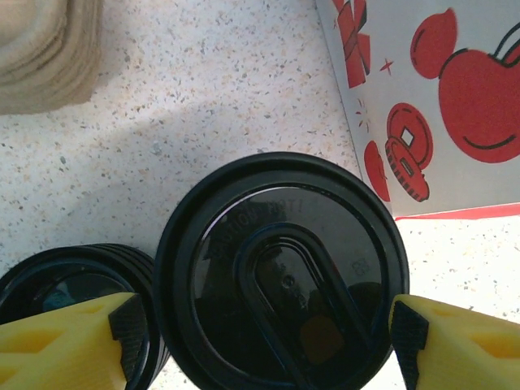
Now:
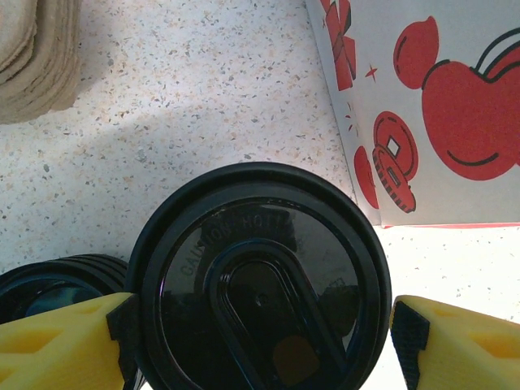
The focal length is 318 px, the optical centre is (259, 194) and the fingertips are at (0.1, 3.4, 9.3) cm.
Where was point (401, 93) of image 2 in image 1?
[418, 83]
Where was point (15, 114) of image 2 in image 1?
[39, 104]
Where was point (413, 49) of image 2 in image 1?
[430, 41]
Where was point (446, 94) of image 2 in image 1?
[463, 81]
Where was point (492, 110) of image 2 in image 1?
[510, 94]
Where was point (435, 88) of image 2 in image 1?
[452, 77]
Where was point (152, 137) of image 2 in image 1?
[167, 131]
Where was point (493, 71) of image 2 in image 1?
[511, 56]
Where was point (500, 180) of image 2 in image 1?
[515, 161]
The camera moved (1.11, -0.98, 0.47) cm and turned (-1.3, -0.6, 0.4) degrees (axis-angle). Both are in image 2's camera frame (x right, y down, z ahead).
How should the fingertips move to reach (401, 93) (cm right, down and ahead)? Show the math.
Same point in image 1: (418, 83)
Lens distortion: small
Corrected for the turn = (418, 83) rotated by (1.3, 0.6, -0.4) degrees = (423, 73)
Parallax in x = 423 - 401 = 22 px
Pixels from centre = 423 - 259 = 164 px
Depth = (focal length × move right - pixels from centre × move ahead) / parallax = (318 × 1.11 - 164 × 0.47) / 22 = (352.98 - 77.08) / 22 = 275.9 / 22 = 12.5 cm
Right of the camera = (x - centre x) × depth / focal length = (401 - 259) × 12.5 / 318 = 5.6 cm
Down from the camera = (y - centre y) × depth / focal length = (93 - 194) × 12.5 / 318 = -4.0 cm
Offset = (right, down, depth) - fingertips = (5.6, -4.0, 12.5) - (0.1, 3.4, 9.3) = (5.5, -7.4, 3.2) cm
Between the fingers? no
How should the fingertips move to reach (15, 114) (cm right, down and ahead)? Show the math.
Same point in image 1: (39, 104)
Lens distortion: small
Corrected for the turn = (39, 104) rotated by (1.3, 0.6, -0.4) degrees = (42, 98)
Parallax in x = 42 - 15 = 27 px
Pixels from centre = 42 - 259 = -217 px
Depth = (focal length × move right - pixels from centre × move ahead) / parallax = (318 × 1.11 - (-217) × 0.47) / 27 = (352.98 - (-101.99)) / 27 = 454.97 / 27 = 16.9 cm
Right of the camera ≈ -13.2 cm
Down from the camera ≈ -4.3 cm
Offset = (right, down, depth) - fingertips = (-13.2, -4.3, 16.9) - (0.1, 3.4, 9.3) = (-13.3, -7.7, 7.6) cm
Between the fingers? no
